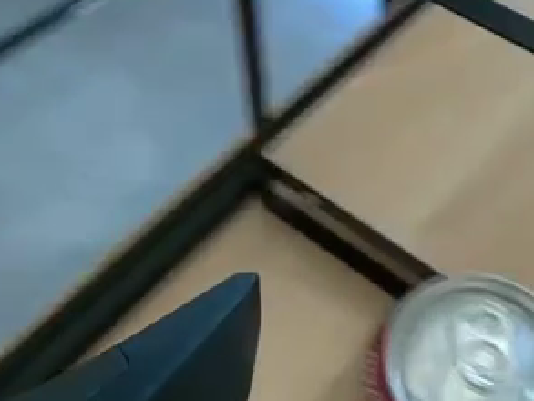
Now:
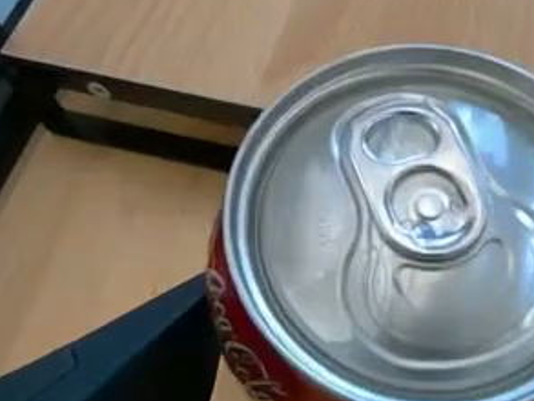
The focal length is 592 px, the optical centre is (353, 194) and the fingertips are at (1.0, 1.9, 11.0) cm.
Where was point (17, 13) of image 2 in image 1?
[286, 118]
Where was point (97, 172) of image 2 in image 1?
[283, 244]
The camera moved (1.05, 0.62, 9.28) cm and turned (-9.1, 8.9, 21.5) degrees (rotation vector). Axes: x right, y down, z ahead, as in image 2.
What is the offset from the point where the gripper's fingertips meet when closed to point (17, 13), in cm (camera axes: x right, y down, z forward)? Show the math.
In image 1: (286, 118)
Lens distortion: small
Corrected for the turn = (286, 118) rotated by (9.1, -8.9, -21.5) degrees = (146, 68)
Shift in x = 146 - 17 = 129 px
Pixels from centre = 146 - 353 = -207 px
Depth = (focal length * move right - pixels from centre * move ahead) / shift = (592 * 1.05 - (-207) * 9.28) / 129 = (621.6 - (-1920.96)) / 129 = 2542.56 / 129 = 19.7 cm
Right of the camera = (x - centre x) * depth / focal length = (17 - 353) * 19.7 / 592 = -11.2 cm
Down from the camera = (y - centre y) * depth / focal length = (13 - 194) * 19.7 / 592 = -6.0 cm
From the fingertips = (right, down, depth) - fingertips = (-11.2, -6.0, 19.7) - (1.0, 1.9, 11.0) = (-12.2, -7.9, 8.7) cm
Between the fingers? no
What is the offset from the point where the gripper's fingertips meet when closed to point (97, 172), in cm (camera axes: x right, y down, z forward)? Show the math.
In image 1: (283, 244)
Lens distortion: small
Corrected for the turn = (283, 244) rotated by (9.1, -8.9, -21.5) degrees = (196, 192)
Shift in x = 196 - 97 = 99 px
Pixels from centre = 196 - 353 = -157 px
Depth = (focal length * move right - pixels from centre * move ahead) / shift = (592 * 1.05 - (-157) * 9.28) / 99 = (621.6 - (-1456.96)) / 99 = 2078.56 / 99 = 21.0 cm
Right of the camera = (x - centre x) * depth / focal length = (97 - 353) * 21.0 / 592 = -9.1 cm
Down from the camera = (y - centre y) * depth / focal length = (172 - 194) * 21.0 / 592 = -0.8 cm
From the fingertips = (right, down, depth) - fingertips = (-9.1, -0.8, 21.0) - (1.0, 1.9, 11.0) = (-10.1, -2.7, 10.0) cm
Between the fingers? no
